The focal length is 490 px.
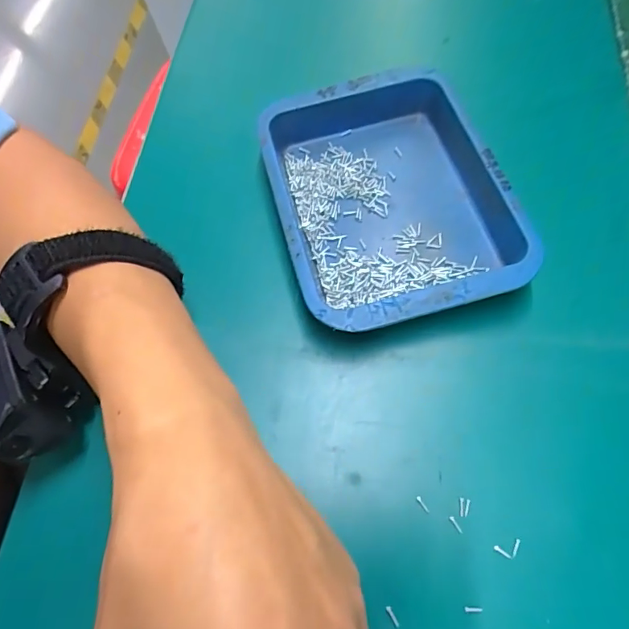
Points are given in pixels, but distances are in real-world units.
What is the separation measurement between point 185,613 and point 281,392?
0.125 m

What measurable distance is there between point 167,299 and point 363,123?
0.175 m

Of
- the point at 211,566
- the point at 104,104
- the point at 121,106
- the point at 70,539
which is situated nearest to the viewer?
the point at 211,566

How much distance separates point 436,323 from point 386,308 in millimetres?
46

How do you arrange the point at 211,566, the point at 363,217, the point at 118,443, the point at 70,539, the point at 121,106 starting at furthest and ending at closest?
the point at 121,106, the point at 363,217, the point at 70,539, the point at 118,443, the point at 211,566

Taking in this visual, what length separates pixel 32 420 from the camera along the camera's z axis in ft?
0.661

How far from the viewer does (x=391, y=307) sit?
0.230 meters

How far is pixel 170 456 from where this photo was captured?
14.7cm

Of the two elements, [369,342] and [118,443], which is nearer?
[118,443]

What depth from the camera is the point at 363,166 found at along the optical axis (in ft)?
0.951

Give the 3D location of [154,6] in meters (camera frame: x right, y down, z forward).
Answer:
(-0.337, -0.650, 1.027)

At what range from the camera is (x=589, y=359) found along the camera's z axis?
236mm

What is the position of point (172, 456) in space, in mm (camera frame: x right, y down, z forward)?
(-43, 43, 147)

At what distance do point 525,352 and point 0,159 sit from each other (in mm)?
275

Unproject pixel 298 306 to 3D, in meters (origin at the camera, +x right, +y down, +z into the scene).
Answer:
(-0.009, -0.004, 0.259)

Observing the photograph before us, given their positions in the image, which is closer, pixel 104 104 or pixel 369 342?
pixel 369 342

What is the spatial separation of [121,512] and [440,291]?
162mm

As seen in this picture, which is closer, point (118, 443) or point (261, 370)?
point (118, 443)

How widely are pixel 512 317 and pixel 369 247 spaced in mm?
84

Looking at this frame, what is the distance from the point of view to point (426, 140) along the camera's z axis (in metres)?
0.300

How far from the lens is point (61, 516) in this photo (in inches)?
8.99

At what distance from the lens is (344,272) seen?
10.23 inches

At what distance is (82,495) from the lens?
233 mm
